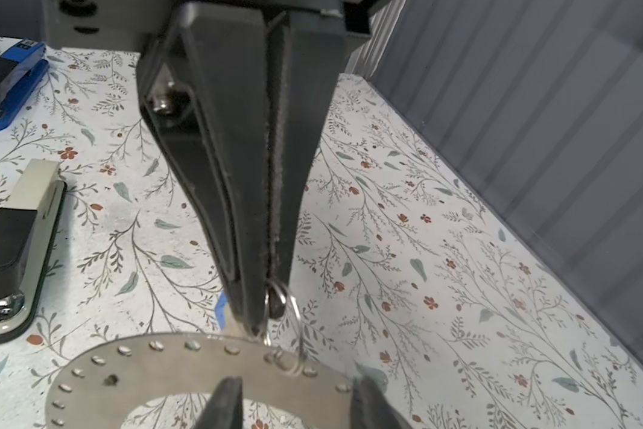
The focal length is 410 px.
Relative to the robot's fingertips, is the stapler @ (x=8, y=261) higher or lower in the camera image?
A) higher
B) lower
A) higher
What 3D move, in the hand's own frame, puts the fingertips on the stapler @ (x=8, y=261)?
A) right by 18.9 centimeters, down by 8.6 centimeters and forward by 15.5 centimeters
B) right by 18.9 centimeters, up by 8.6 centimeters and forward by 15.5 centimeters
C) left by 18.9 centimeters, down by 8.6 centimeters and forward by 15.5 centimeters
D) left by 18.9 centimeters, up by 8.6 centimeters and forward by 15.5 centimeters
C) left by 18.9 centimeters, down by 8.6 centimeters and forward by 15.5 centimeters
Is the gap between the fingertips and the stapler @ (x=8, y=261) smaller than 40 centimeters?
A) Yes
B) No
A) Yes
